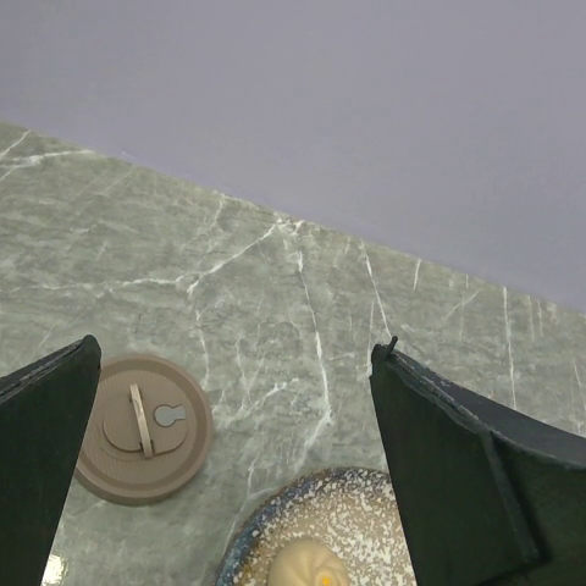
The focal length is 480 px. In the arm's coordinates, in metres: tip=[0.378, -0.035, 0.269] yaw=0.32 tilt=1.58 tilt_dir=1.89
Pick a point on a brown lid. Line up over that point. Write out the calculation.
Brown lid: at (144, 427)
Spot straight below the gripper: (109, 536)
Error right in the picture ≈ 0.009 m
Error up in the picture ≈ 0.072 m
Picture right, in the arm's axes = (cos(yaw), sin(yaw)) = (cos(0.32), sin(0.32)) = (0.949, 0.315)
Picture up, in the arm's axes = (-sin(yaw), cos(yaw)) = (-0.315, 0.949)
Move = error right * picture right + error up * picture up = 0.009 * (0.949, 0.315) + 0.072 * (-0.315, 0.949) = (-0.014, 0.071) m
Goal = tip + move = (0.378, -0.035) + (-0.014, 0.071) = (0.364, 0.036) m
Length of the move = sqrt((-0.014)^2 + 0.071^2) = 0.072 m
Already lined up (within 0.02 m)? 0.072 >= 0.02, so no
